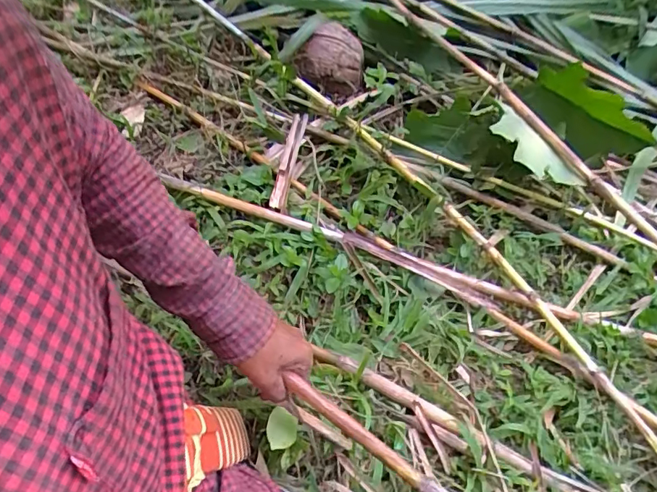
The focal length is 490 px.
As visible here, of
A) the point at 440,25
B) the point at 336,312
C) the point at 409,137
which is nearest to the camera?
the point at 336,312

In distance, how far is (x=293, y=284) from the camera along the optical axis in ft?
2.242

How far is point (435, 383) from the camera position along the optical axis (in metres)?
0.612

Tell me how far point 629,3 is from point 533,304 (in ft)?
2.758

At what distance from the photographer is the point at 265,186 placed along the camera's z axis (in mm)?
775

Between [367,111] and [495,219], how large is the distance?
29.4 cm

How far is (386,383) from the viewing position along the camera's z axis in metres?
0.600

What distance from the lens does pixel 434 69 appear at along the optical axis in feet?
3.253

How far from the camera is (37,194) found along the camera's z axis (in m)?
0.193

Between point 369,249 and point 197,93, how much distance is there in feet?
1.507

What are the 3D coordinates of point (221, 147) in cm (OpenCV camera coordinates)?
(-18.0, -16.6, 82.3)

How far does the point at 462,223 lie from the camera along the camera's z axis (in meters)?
0.739

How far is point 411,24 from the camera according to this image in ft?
3.358

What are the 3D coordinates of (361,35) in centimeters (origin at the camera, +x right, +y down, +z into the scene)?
(7.5, -47.3, 109.9)

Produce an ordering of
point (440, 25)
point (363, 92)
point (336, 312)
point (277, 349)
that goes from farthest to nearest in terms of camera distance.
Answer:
point (440, 25)
point (363, 92)
point (336, 312)
point (277, 349)

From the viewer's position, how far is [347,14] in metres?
1.087

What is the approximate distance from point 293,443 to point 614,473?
37.0 cm

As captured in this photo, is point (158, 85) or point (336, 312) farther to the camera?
point (158, 85)

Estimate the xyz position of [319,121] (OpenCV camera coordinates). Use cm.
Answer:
(-1.6, -22.6, 89.0)

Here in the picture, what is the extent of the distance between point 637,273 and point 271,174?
1.876 feet

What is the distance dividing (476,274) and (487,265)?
0.076 ft

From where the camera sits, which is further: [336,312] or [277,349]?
[336,312]
